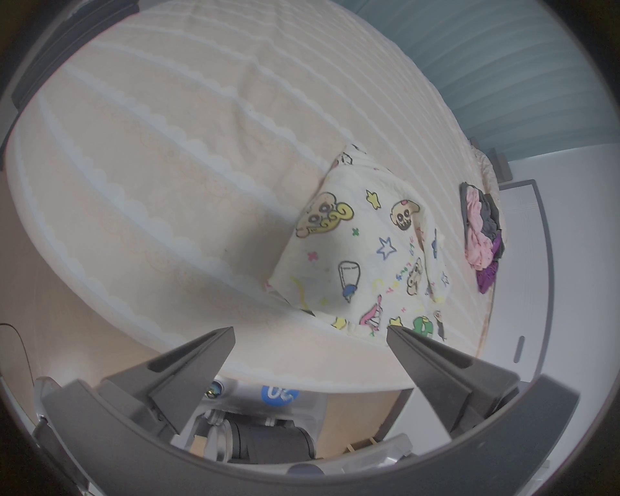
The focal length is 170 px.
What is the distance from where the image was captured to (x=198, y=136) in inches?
4.79

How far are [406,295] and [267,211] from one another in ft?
0.608

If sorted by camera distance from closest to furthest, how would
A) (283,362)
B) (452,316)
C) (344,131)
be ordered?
1. (283,362)
2. (344,131)
3. (452,316)

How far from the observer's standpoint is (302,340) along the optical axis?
6.17 inches

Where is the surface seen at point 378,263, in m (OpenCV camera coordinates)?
(0.066, 0.015, 0.153)

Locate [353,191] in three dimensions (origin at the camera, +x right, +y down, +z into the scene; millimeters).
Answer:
(39, -50, 142)

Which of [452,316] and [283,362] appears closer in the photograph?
[283,362]

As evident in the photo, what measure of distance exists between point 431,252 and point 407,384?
29.4 cm

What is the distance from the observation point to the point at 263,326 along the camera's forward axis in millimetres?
140

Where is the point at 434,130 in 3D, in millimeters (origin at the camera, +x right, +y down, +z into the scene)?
(401, -377, 389)

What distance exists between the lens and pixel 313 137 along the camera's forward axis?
0.587 feet

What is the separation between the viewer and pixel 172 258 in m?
0.110

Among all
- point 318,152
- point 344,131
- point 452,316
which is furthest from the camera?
point 452,316

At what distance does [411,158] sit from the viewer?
0.282 m

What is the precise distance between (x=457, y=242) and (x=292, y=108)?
19.99 inches

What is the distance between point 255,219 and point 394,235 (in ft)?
0.451

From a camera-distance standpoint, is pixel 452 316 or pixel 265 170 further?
pixel 452 316

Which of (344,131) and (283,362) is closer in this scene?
(283,362)

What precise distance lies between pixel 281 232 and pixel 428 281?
234 millimetres

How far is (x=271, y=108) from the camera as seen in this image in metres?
0.157

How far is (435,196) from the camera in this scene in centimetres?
31.7

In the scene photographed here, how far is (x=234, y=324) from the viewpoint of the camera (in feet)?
0.425

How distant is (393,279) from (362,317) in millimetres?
55
